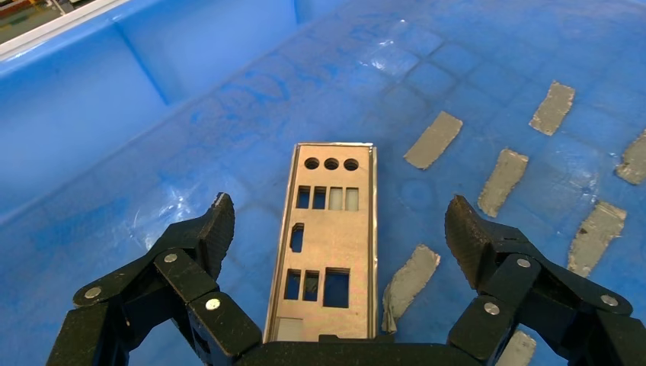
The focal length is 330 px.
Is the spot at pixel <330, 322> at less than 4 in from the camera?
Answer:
No.
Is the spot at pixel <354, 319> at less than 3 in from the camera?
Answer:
No.
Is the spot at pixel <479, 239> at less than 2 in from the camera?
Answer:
No.
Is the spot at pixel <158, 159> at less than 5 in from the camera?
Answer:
No.
